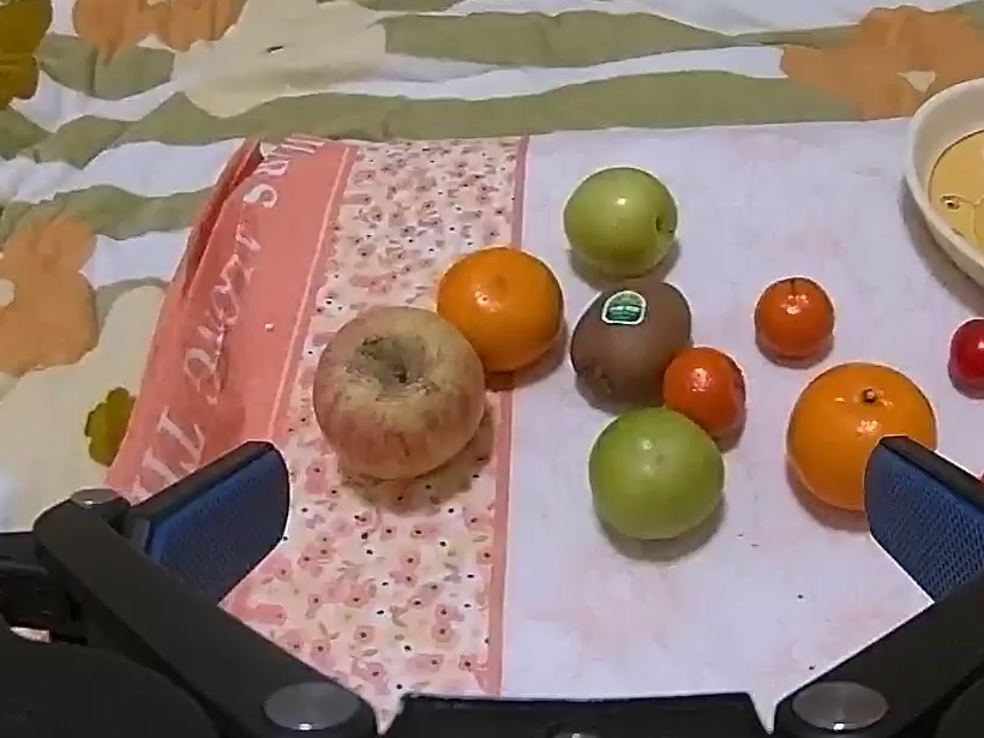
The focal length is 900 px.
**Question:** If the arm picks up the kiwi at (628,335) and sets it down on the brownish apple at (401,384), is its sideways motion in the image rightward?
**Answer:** no

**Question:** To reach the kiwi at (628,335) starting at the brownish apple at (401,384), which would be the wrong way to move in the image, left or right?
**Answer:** left

